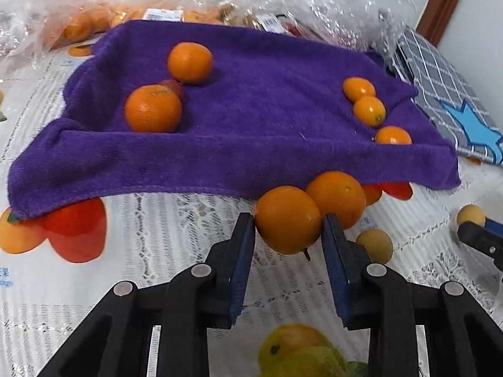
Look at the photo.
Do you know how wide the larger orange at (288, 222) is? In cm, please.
Maybe 2.9 centimetres.

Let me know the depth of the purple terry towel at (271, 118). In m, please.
Maybe 0.231 metres.

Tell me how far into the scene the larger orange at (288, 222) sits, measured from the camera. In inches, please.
4.3 inches.

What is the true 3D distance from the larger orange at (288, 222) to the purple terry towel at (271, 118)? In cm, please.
Roughly 13.6 centimetres in a straight line.

